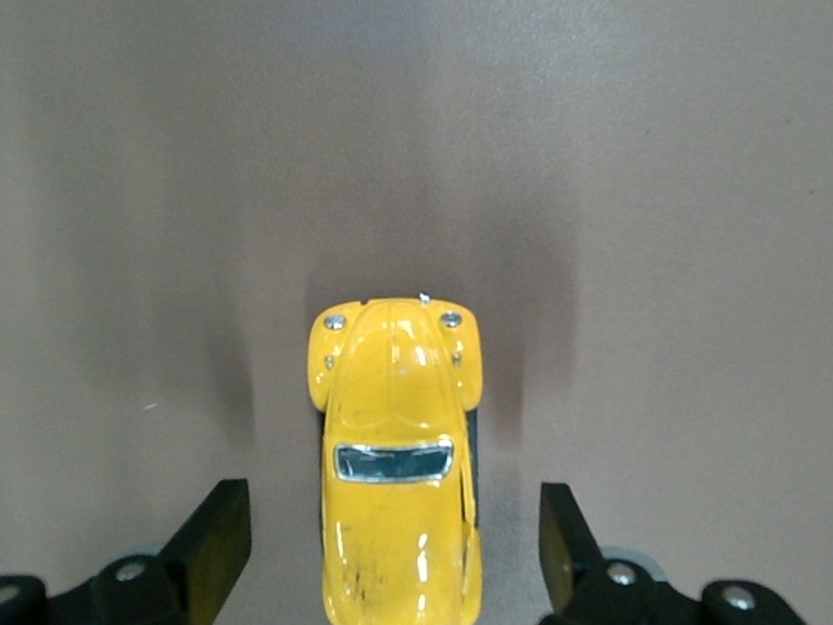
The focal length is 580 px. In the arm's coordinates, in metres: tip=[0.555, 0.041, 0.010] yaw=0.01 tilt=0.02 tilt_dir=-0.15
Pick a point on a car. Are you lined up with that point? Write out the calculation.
Car: pixel (397, 498)
Where the gripper would land: (399, 501)
Gap right in the picture ≈ 0.000 m
Gap up in the picture ≈ 0.011 m
Picture right, in the arm's axes = (cos(yaw), sin(yaw)) = (cos(0.01), sin(0.01)) = (1.000, 0.010)
Picture up, in the arm's axes = (-sin(yaw), cos(yaw)) = (-0.010, 1.000)
Move = gap right * picture right + gap up * picture up = 0.000 * (1.000, 0.010) + 0.011 * (-0.010, 1.000) = (0.000, 0.011) m
New position = tip + move = (0.555, 0.041) + (0.000, 0.011) = (0.555, 0.052) m
Distance to move = sqrt(0.000^2 + 0.011^2) = 0.011 m
Lined up (within 0.02 m)? 0.011 < 0.02, so yes
